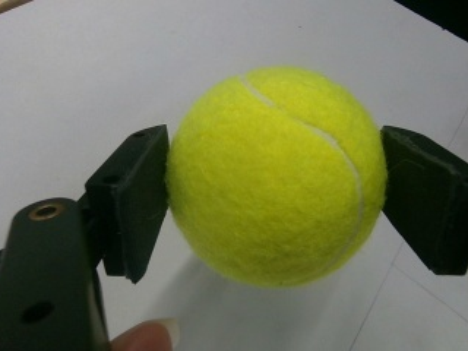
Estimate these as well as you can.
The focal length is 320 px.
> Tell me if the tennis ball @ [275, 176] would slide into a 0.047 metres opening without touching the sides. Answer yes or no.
no
